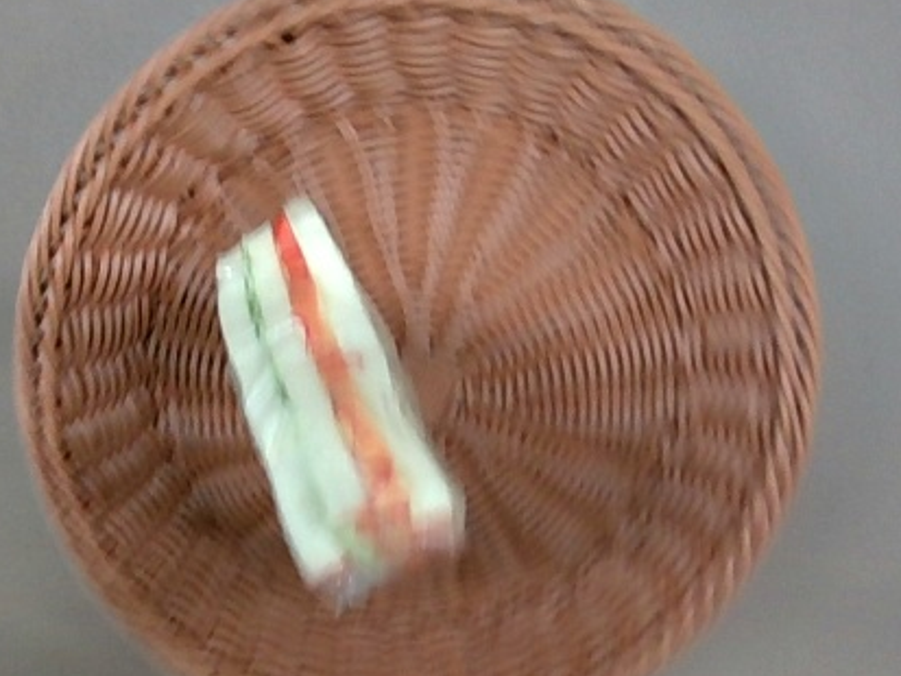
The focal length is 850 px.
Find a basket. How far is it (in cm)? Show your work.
Location: (633, 334)
Opposite edges: (18, 352), (819, 352)
Apparent size = 819 - 18 = 801 px
Real size ≈ 29.0 cm
Depth = focal length · real size / apparent size = 850 · 29.0 / 801 = 30.8 cm
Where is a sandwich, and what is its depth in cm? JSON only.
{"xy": [334, 413], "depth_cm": 26.4}
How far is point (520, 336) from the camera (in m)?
0.344
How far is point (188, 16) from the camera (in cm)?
32.0
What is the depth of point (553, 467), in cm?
35.9
